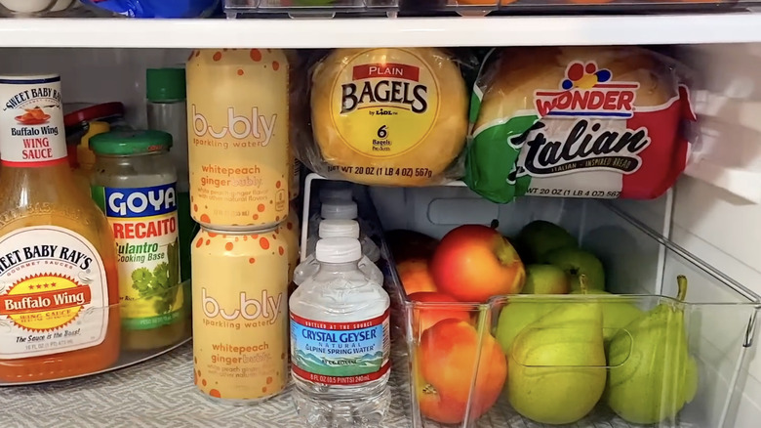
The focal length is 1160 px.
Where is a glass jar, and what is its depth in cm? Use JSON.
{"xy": [142, 234], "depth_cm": 82.0}
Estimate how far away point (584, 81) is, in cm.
78.1
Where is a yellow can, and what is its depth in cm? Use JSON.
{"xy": [239, 137], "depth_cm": 74.8}
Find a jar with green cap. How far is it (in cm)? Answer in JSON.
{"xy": [175, 125], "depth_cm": 90.1}
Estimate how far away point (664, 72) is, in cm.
79.2
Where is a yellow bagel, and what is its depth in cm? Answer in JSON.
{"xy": [389, 114], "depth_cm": 77.6}
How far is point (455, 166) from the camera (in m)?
0.818
